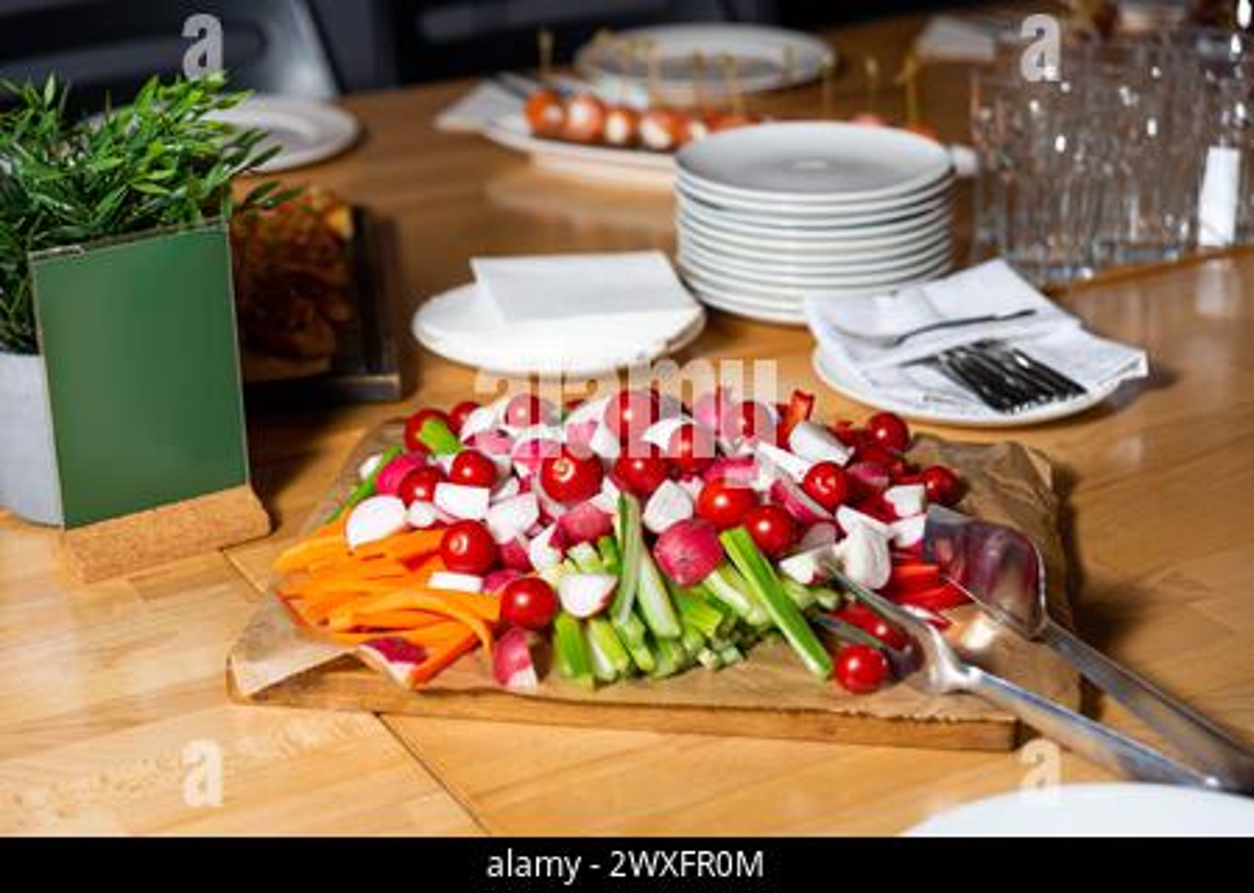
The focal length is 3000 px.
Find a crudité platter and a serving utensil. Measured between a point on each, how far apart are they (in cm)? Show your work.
Crudité platter: at (640, 576), depth ≈ 150.4 cm
Serving utensil: at (1015, 699), depth ≈ 144.4 cm
Gap across the image ≈ 18.8 cm
Depth gap = 150.4 - 144.4 = 6.0 cm
Straight-line distance = sqrt(gap across the image^2 + depth gap^2) = sqrt(18.8^2 + 6.0^2) = 19.7 cm
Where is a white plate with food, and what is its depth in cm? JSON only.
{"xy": [702, 59], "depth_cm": 262.9}
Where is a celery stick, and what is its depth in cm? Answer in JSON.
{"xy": [777, 601], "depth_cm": 149.3}
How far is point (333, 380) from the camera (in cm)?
184.9
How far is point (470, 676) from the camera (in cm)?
148.2
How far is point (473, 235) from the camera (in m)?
2.201
